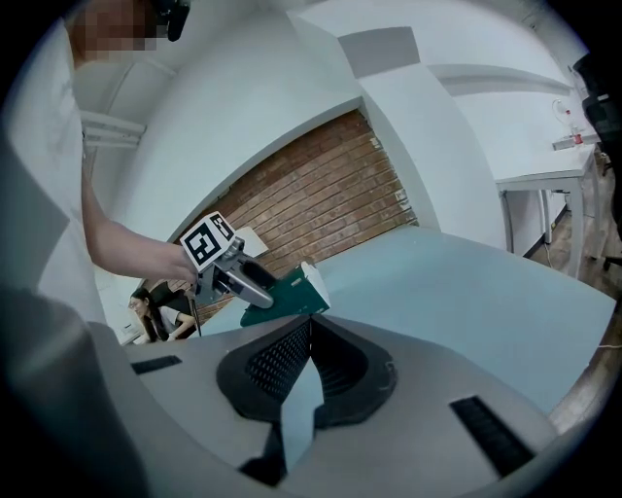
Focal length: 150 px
Work out whether pixel [209, 167] or the packet at [289, 298] is the more distant one.
Pixel [209, 167]
Checking: how far is pixel [254, 334] from my camera right now?
0.072 meters
Looking at this photo, what's the depth of pixel [328, 368]?
0.077 meters
Which sits closer to the camera, pixel [357, 217] or pixel [426, 212], in this frame?
Pixel [426, 212]
